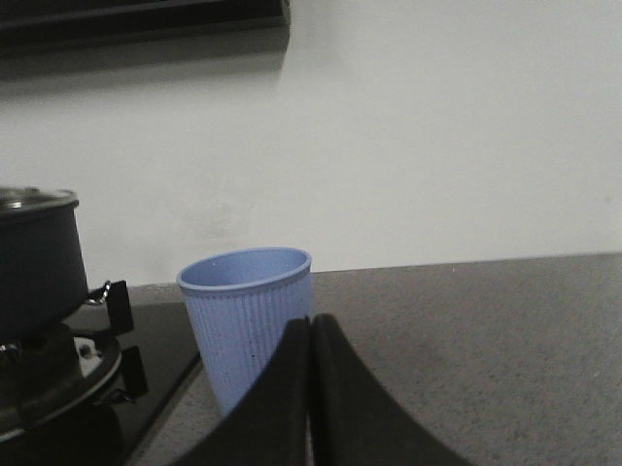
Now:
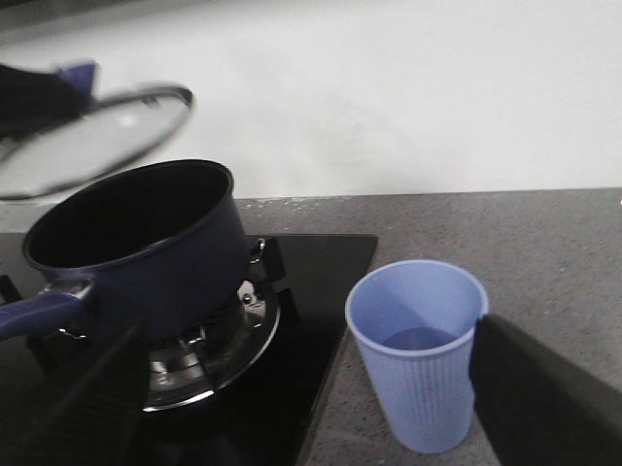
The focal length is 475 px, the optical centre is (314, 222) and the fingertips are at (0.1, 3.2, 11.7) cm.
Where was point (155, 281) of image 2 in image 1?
out of view
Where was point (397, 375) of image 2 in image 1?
[225, 322]
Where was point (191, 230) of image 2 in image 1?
[20, 222]
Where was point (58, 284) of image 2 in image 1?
out of view
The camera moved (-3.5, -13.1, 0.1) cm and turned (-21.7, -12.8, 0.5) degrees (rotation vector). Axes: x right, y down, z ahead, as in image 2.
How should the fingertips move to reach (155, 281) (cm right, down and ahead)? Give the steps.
In image 1: out of view, so can't triangulate
Depth by eye ~ 33.2 cm
Right of the camera = (x - centre x) * depth / focal length = (155 - 314) * 33.2 / 475 = -11.1 cm
Down from the camera = (y - centre y) * depth / focal length = (281 - 222) * 33.2 / 475 = 4.1 cm
Offset = (right, down, depth) - fingertips = (-11.1, 4.1, 33.2) - (0.1, 3.2, 11.7) = (-11.2, 0.9, 21.5) cm
If I closed now, would that point be between the fingertips? no
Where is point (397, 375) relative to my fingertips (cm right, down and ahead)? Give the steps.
In image 1: (225, 322)
Lens distortion: small
Without the rotation = (225, 322) rotated by (21.7, 12.8, -0.5) degrees = (334, 139)
Shift in y = 139 - 375 = -236 px
Pixels from centre = 139 - 222 = -83 px
Depth = (focal length * move down - pixels from centre * move ahead) / shift = (475 * (-13.1) - (-83) * 0.1) / (-236) = (-6222.5 - (-8.3)) / (-236) = -6214.2 / (-236) = 26.3 cm
Right of the camera = (x - centre x) * depth / focal length = (397 - 314) * 26.3 / 475 = 4.6 cm
Down from the camera = (y - centre y) * depth / focal length = (375 - 222) * 26.3 / 475 = 8.5 cm
Offset = (right, down, depth) - fingertips = (4.6, 8.5, 26.3) - (0.1, 3.2, 11.7) = (4.5, 5.3, 14.6) cm
If I closed now, would that point be between the fingertips? no
